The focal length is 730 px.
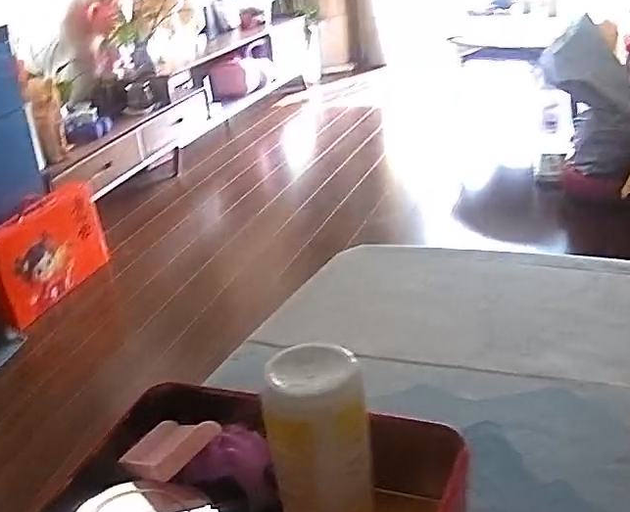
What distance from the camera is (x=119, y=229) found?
9.193 ft

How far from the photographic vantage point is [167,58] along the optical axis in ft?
10.76

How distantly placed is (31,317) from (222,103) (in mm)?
1837

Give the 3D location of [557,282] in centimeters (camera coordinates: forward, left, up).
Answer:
(58.1, -19.9, -1.8)

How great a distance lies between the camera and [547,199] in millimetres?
2685

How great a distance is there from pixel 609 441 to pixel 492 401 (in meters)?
0.08

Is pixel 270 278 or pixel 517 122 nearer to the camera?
pixel 270 278

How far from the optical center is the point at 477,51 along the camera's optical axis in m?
3.11

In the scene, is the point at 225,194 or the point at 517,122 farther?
the point at 517,122

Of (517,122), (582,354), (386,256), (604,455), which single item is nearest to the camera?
(604,455)

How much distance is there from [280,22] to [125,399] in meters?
2.95

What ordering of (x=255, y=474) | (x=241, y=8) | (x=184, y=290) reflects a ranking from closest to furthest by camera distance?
(x=255, y=474), (x=184, y=290), (x=241, y=8)

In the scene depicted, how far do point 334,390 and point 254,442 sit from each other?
0.289 ft

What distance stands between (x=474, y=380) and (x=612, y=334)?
0.12 m

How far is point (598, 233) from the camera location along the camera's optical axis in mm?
2365

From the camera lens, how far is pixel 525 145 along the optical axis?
126.20 inches

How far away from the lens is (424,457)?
0.36 metres

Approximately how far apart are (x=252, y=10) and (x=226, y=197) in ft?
5.21

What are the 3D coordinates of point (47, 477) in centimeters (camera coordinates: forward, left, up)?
(152.1, 60.8, -48.7)

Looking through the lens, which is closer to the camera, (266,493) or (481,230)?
(266,493)

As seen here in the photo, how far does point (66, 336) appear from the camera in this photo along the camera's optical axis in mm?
2099

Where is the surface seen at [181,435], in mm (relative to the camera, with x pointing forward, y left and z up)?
(354, 67, -89)

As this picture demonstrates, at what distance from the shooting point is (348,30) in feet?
15.51
